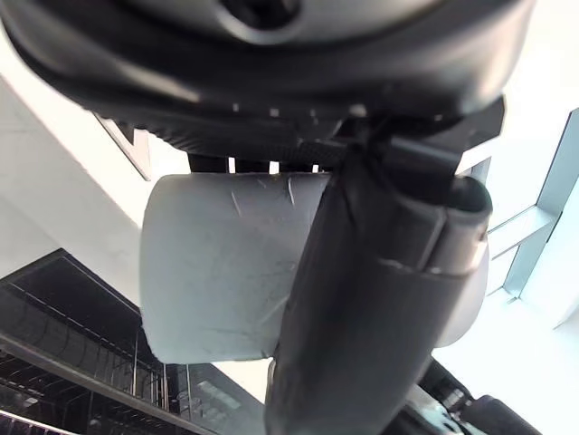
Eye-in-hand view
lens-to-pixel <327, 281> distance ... 5.6 cm
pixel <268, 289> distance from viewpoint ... 8.1 cm
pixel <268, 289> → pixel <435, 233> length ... 5.1 cm
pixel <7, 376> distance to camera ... 24.1 cm
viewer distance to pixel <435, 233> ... 4.6 cm
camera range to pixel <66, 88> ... 4.6 cm
